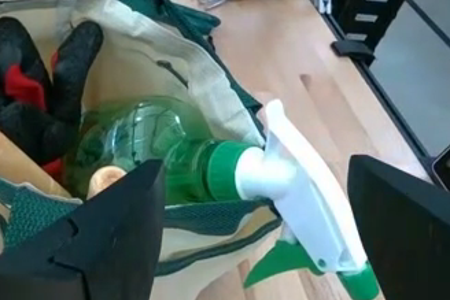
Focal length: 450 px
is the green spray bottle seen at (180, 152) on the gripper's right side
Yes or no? No
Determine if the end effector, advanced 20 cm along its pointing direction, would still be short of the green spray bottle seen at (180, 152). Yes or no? No
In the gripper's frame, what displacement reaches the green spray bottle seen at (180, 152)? 2.7 cm to the left / 5.3 cm down / 11.4 cm forward
